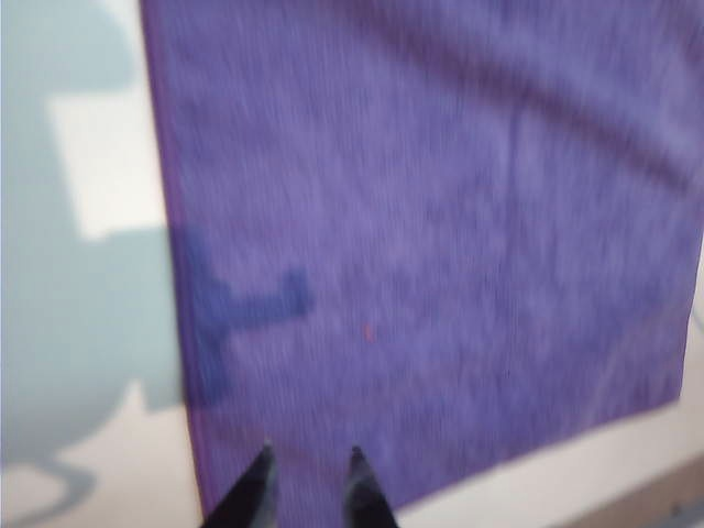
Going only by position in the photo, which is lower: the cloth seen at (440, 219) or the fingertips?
the fingertips
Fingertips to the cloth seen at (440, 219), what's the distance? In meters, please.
0.137 m
